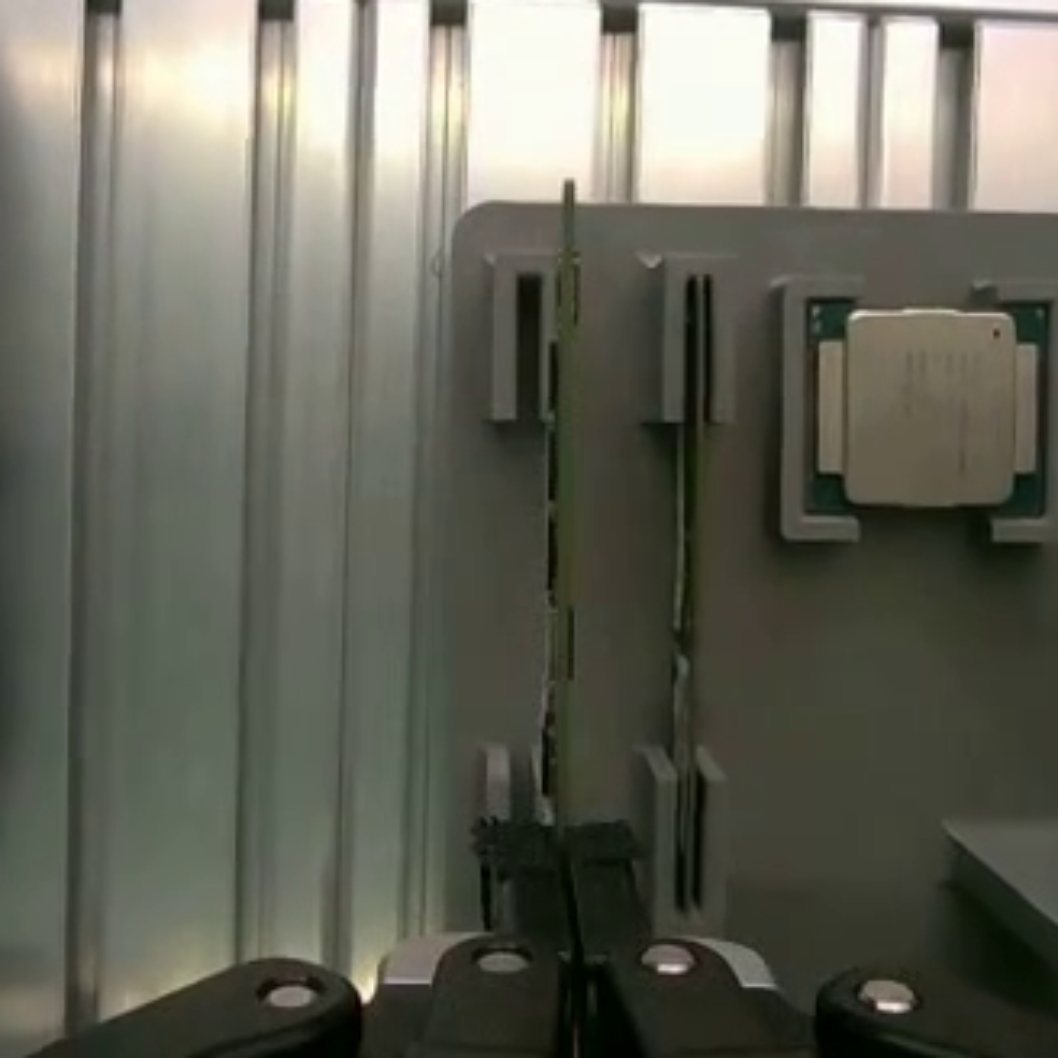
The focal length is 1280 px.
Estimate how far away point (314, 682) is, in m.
0.298
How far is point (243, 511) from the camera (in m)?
0.297
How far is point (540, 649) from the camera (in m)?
0.290
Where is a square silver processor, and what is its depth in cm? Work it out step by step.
Pixel: (927, 382)
Opposite edges: (824, 408), (1020, 408)
Span in the image = 1020 - 824 = 196 px
Physical span ≈ 4.3 cm
Distance from the camera = focal length * physical span / span in the image = 1280 * 4.3 / 196 = 28.1 cm
